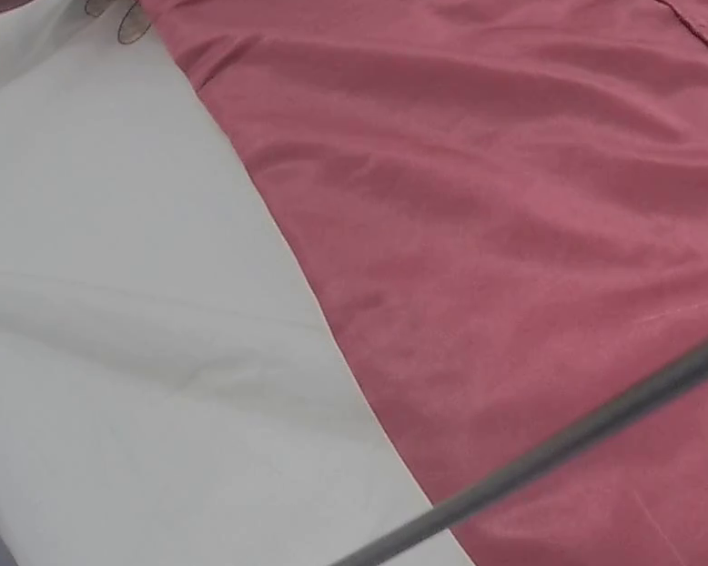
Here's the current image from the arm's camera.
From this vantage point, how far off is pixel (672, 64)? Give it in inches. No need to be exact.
Roughly 7 in from the viewpoint.
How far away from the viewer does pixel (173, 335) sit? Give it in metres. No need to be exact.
Looks like 0.15 m.
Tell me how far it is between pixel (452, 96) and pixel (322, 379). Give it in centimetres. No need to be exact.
Roughly 11 cm in a straight line.
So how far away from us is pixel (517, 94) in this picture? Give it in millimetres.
I'd say 177 mm.
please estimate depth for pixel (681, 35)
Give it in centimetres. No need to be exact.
I'd say 20 cm.
